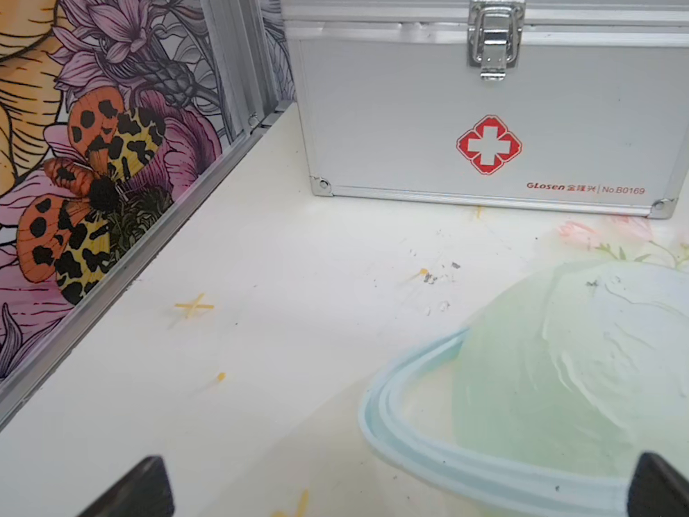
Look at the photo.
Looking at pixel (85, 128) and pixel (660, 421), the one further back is pixel (85, 128).
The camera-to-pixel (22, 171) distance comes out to 12.3 inches.
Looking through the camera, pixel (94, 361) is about 10.4 inches away.
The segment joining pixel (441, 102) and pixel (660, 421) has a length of 7.5 inches.
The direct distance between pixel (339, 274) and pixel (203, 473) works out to 4.6 inches.
